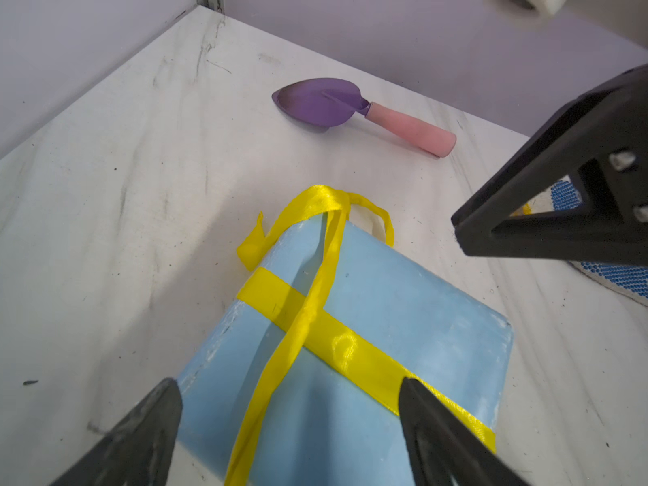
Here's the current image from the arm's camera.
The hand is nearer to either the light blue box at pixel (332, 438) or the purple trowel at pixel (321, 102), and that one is the light blue box.
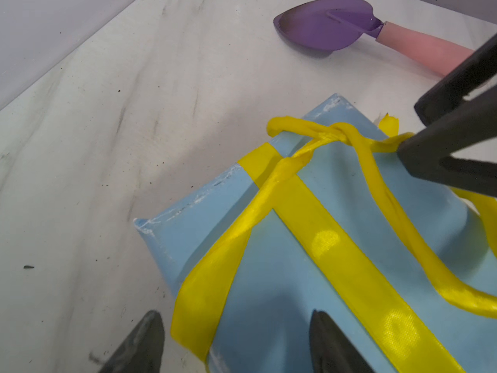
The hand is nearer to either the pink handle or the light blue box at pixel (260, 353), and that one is the light blue box.
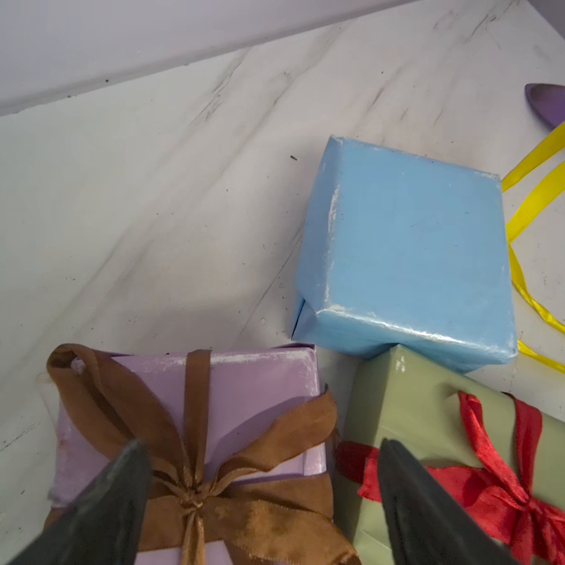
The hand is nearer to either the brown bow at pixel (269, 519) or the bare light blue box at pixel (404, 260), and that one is the brown bow.
